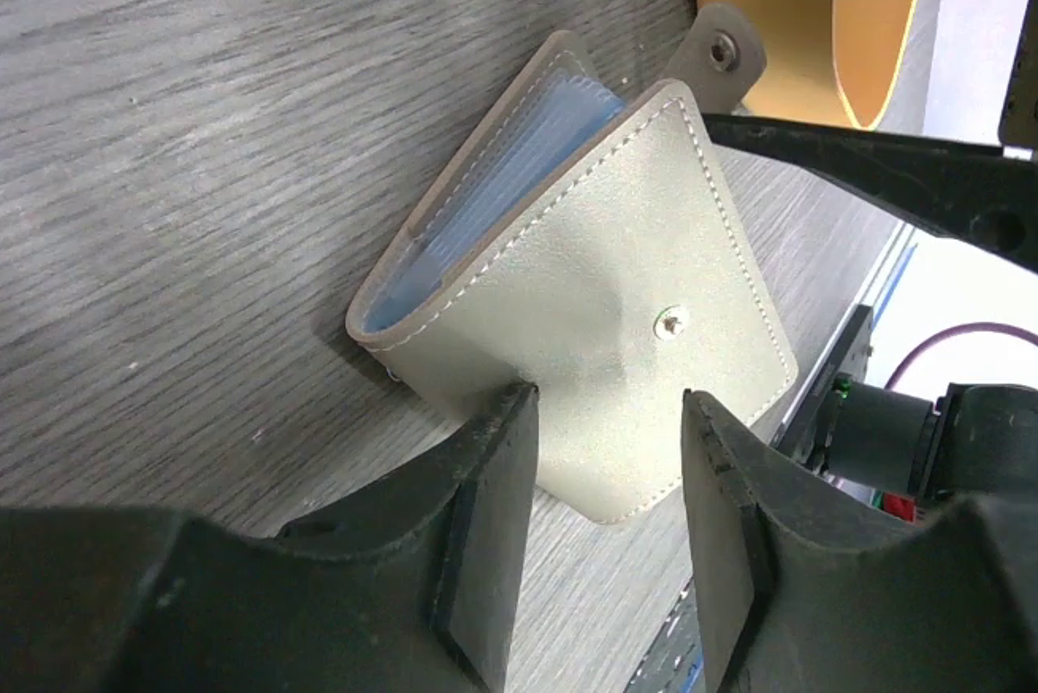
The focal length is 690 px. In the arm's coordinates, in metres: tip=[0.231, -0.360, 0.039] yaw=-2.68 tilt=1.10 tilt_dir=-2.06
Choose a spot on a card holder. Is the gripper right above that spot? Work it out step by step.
Card holder: at (566, 279)
Where the gripper would land: (584, 393)
Error right in the picture ≈ -0.008 m
Error up in the picture ≈ 0.029 m
Picture right, in the arm's axes = (cos(yaw), sin(yaw)) = (cos(-2.68), sin(-2.68)) = (-0.895, -0.445)
Picture up, in the arm's axes = (-sin(yaw), cos(yaw)) = (0.445, -0.895)
Move = error right · picture right + error up · picture up = -0.008 · (-0.895, -0.445) + 0.029 · (0.445, -0.895) = (0.020, -0.022) m
New position = tip + move = (0.231, -0.360) + (0.020, -0.022) = (0.251, -0.382) m
Distance to move = √(0.020² + (-0.022)²) = 0.030 m
Lined up (within 0.02 m)? 0.030 ≥ 0.02, so no
